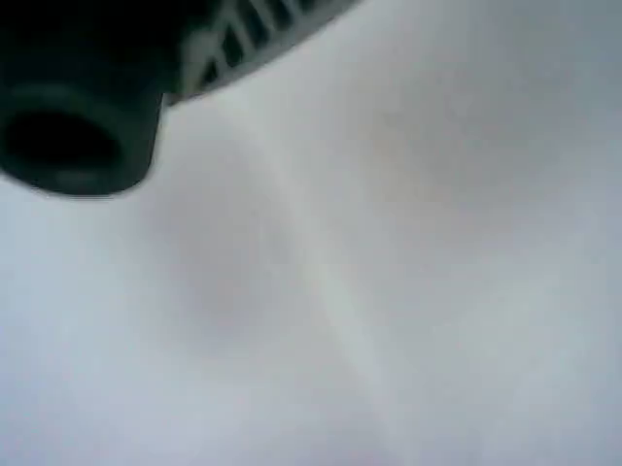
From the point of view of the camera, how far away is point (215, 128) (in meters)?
0.200

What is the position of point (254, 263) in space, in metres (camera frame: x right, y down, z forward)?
(-0.032, 0.014, 0.206)

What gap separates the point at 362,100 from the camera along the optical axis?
0.189 m

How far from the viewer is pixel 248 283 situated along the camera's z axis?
207mm

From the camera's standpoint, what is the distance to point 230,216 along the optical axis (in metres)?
0.204

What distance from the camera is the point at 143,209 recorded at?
0.690 feet

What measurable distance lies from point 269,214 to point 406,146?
0.068m

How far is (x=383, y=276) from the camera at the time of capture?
19.8 cm

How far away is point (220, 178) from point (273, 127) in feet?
0.112

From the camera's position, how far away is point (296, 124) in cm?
19.5

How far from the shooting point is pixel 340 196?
0.195 meters

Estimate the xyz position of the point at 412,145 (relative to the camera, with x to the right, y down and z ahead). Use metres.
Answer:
(0.039, -0.038, 0.188)

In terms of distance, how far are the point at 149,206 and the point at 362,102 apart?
11.1cm
